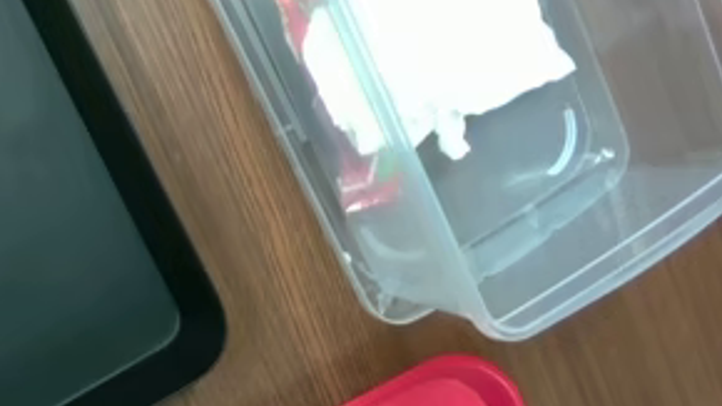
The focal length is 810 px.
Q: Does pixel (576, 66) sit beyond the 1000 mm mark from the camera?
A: No.
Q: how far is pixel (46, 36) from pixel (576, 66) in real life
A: 287 mm.
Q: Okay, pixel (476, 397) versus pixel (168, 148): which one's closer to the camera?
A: Pixel (168, 148).
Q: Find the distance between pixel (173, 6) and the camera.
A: 380 mm.
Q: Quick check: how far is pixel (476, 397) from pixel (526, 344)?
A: 44 mm.
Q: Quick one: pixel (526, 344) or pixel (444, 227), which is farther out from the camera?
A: Pixel (526, 344).
